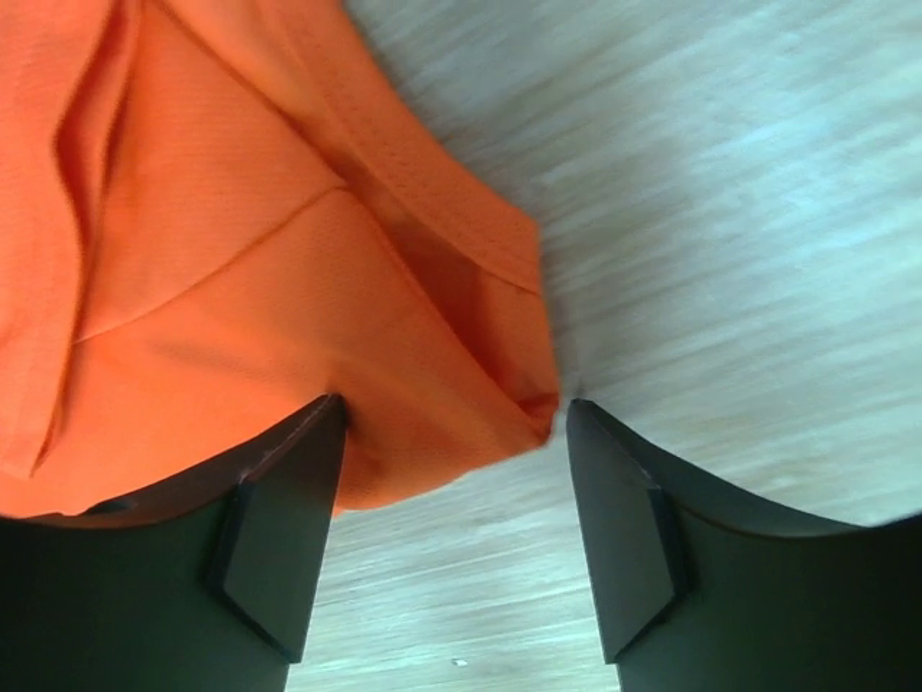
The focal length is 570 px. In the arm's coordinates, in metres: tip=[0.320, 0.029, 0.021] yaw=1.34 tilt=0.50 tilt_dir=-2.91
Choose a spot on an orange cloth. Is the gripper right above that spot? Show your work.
Orange cloth: pixel (241, 238)
Going straight down, the gripper lands at: (452, 413)
Offset right in the image ≈ -0.053 m
Offset up in the image ≈ 0.044 m
Image right, in the arm's axes = (cos(yaw), sin(yaw)) = (cos(1.34), sin(1.34)) = (0.229, 0.973)
Image up, in the arm's axes = (-sin(yaw), cos(yaw)) = (-0.973, 0.229)
Move = offset right × image right + offset up × image up = -0.053 × (0.229, 0.973) + 0.044 × (-0.973, 0.229) = (-0.055, -0.041) m
Goal = tip + move = (0.320, 0.029) + (-0.055, -0.041) = (0.265, -0.012) m
Distance to move = √((-0.055)² + (-0.041)²) = 0.069 m
Lined up (within 0.02 m)? 0.069 ≥ 0.02, so no
